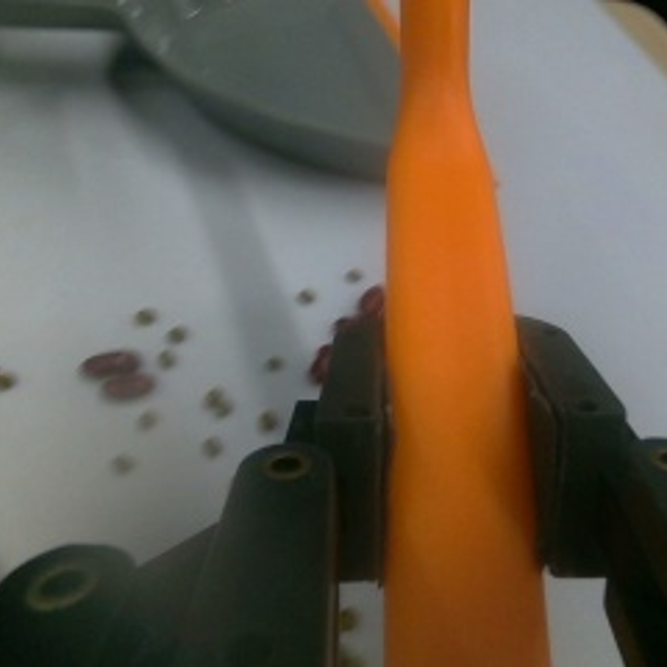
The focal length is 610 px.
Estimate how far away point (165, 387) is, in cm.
17.8
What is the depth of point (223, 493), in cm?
16.3
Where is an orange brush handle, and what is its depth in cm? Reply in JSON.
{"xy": [465, 604], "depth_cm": 7.4}
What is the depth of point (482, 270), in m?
0.092
